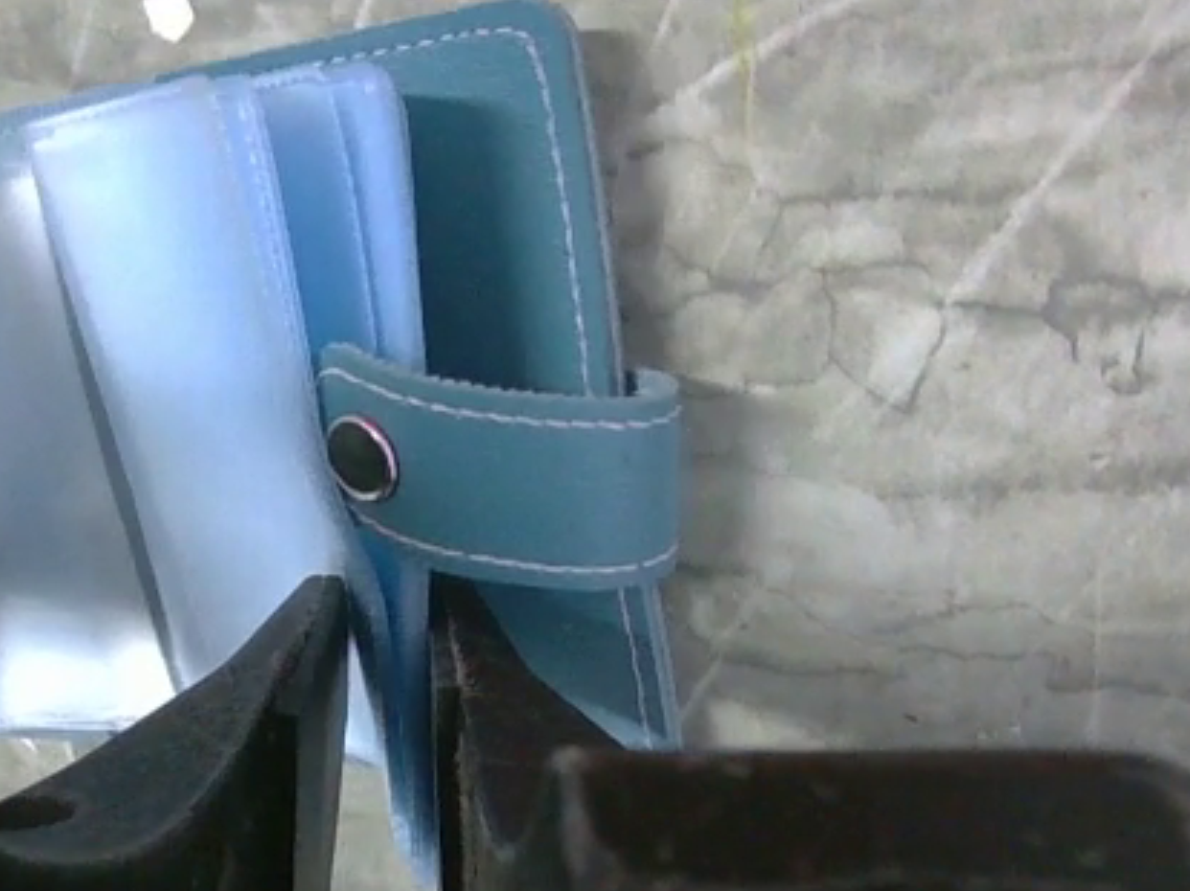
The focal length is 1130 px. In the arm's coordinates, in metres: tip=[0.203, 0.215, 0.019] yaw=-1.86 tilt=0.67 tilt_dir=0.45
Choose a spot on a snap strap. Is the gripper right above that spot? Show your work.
Snap strap: at (504, 487)
Where the gripper would land: (409, 593)
Offset right in the image ≈ 0.020 m
Offset up in the image ≈ 0.026 m
Image right, in the arm's axes = (cos(yaw), sin(yaw)) = (cos(-1.86), sin(-1.86)) = (-0.285, -0.958)
Image up, in the arm's axes = (-sin(yaw), cos(yaw)) = (0.958, -0.285)
Move = offset right · image right + offset up · image up = 0.020 · (-0.285, -0.958) + 0.026 · (0.958, -0.285) = (0.019, -0.027) m
Target = tip + move = (0.203, 0.215) + (0.019, -0.027) = (0.222, 0.188) m
Distance to move = √(0.019² + (-0.027)²) = 0.033 m
Lined up (within 0.02 m)? 0.033 ≥ 0.02, so no
